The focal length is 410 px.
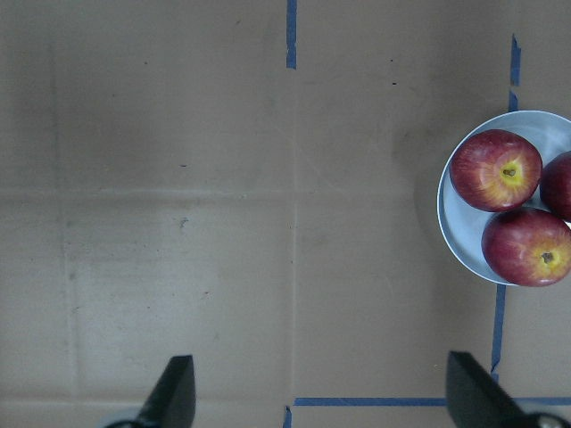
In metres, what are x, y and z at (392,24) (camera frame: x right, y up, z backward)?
(0.109, 0.197, -0.427)

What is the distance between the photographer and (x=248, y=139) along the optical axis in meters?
0.439

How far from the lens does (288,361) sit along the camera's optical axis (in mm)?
467

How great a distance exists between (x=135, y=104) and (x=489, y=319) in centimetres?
45.2

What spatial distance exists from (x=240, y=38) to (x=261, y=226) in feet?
0.648

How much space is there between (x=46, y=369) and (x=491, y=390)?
49.4 centimetres

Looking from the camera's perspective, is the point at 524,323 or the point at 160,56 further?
the point at 524,323

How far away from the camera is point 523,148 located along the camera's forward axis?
14.75 inches

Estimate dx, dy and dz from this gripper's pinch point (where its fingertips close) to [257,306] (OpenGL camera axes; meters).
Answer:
(-0.045, -0.043, -0.299)

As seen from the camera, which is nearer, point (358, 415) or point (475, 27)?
point (475, 27)

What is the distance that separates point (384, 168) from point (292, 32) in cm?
17.1

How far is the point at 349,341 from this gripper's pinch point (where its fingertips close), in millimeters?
321

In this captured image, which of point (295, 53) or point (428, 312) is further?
point (428, 312)

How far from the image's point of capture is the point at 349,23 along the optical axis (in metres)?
0.426

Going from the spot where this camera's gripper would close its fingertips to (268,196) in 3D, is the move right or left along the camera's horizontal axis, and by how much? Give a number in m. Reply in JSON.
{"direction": "left", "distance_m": 0.032}

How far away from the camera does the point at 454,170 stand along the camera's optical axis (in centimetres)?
40.2

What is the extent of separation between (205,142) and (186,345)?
0.226 meters

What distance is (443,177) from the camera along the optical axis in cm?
43.5

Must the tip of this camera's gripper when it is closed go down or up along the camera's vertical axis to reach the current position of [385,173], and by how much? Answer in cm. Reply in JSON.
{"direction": "up", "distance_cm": 10.3}

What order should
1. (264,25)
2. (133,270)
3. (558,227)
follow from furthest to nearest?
1. (133,270)
2. (264,25)
3. (558,227)

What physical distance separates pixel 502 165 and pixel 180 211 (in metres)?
0.321

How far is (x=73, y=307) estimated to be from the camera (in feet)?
1.501

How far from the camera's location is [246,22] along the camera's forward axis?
0.426m

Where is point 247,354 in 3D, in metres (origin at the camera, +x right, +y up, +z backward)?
(-0.044, -0.156, -0.465)

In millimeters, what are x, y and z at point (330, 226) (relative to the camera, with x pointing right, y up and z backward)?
(48, -11, -450)

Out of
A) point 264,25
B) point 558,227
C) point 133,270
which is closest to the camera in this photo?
point 558,227

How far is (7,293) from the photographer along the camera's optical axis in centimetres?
45.5
